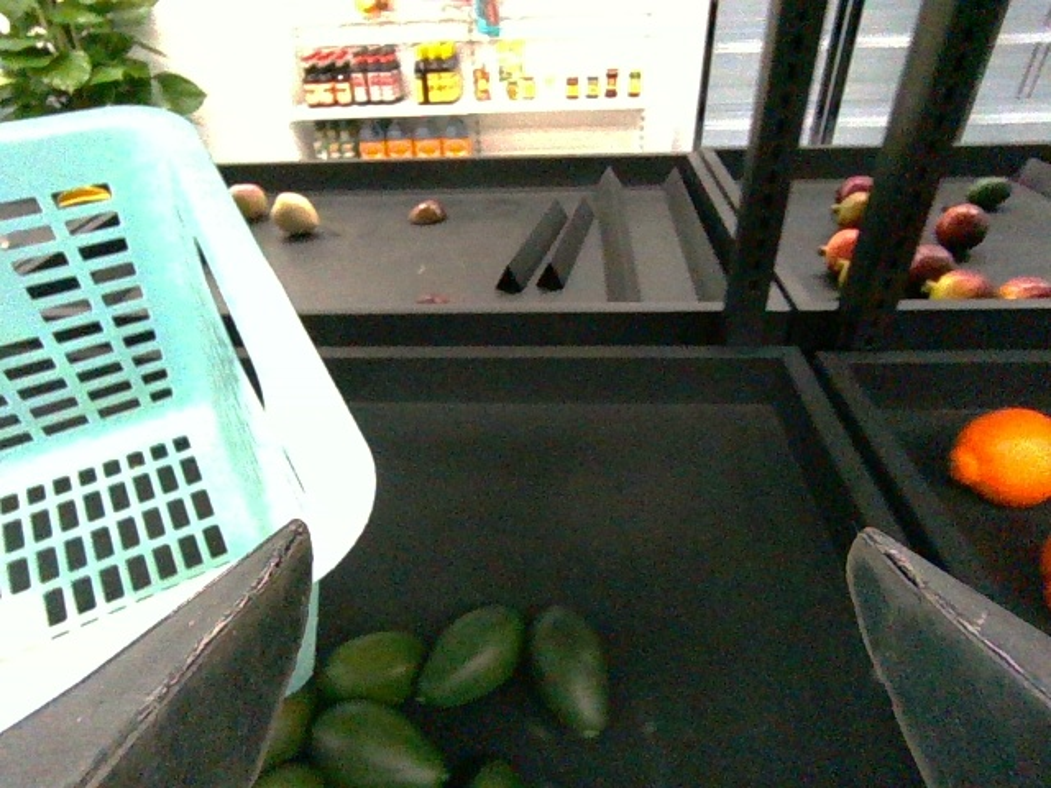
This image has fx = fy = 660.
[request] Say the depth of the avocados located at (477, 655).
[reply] 18.7 inches from the camera.
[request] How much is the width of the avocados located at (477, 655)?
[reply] Somewhere near 2.3 inches.
